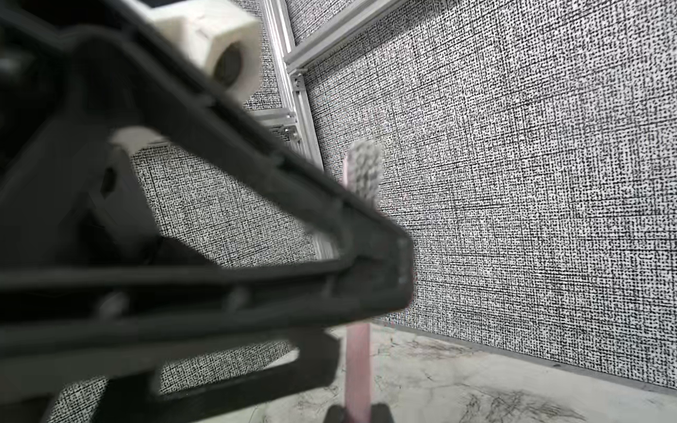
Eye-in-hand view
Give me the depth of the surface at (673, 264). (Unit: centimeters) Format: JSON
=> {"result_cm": 31.8}
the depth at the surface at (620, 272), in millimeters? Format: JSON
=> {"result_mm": 353}
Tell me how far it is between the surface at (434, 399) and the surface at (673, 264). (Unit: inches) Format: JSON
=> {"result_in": 11.2}
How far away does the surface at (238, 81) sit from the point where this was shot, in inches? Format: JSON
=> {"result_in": 5.0}
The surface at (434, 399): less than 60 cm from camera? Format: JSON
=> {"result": true}
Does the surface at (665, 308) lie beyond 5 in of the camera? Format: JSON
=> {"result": true}
